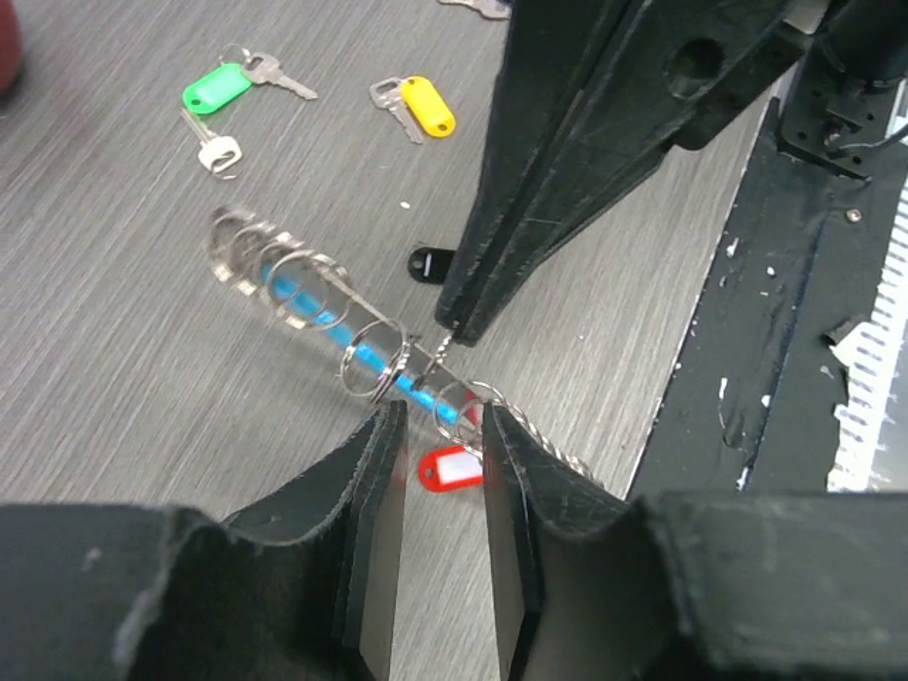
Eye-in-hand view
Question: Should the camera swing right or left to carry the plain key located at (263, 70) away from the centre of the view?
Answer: Right

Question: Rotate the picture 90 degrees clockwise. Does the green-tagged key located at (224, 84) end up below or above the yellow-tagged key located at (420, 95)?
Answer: Above

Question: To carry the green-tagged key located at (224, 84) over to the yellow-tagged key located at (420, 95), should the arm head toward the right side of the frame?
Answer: Yes

